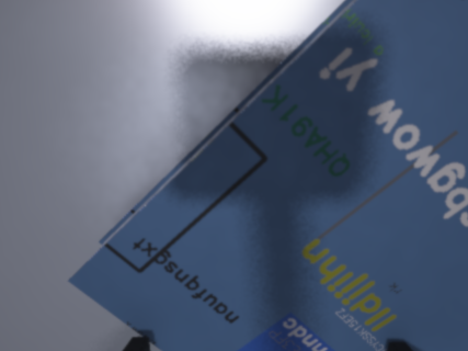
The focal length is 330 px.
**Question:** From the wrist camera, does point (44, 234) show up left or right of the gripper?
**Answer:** Left

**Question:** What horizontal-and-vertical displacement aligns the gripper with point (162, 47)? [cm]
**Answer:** 3.3 centimetres left; 9.1 centimetres up

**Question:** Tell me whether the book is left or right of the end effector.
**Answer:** Right

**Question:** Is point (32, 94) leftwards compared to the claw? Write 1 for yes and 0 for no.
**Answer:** 1

